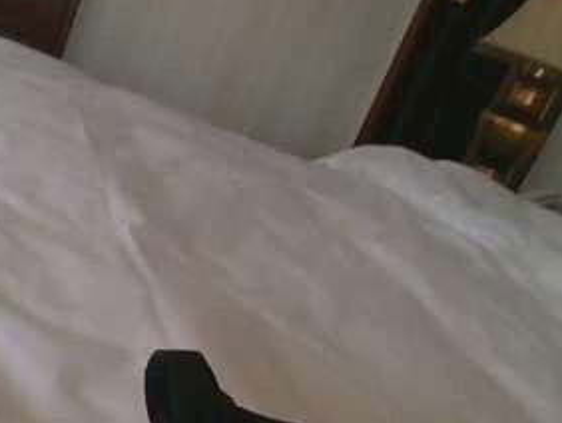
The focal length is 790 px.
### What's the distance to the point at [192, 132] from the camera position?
~1.31 meters.

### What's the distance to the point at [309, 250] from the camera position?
~0.92 meters.

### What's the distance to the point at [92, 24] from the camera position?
~3.38 meters.

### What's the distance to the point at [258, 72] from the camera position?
~3.73 meters.

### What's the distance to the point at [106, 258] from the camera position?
~0.61 meters.

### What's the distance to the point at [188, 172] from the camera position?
~1.03 meters.

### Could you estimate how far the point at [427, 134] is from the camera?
~3.91 meters.

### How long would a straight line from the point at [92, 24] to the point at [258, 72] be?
~0.80 meters.

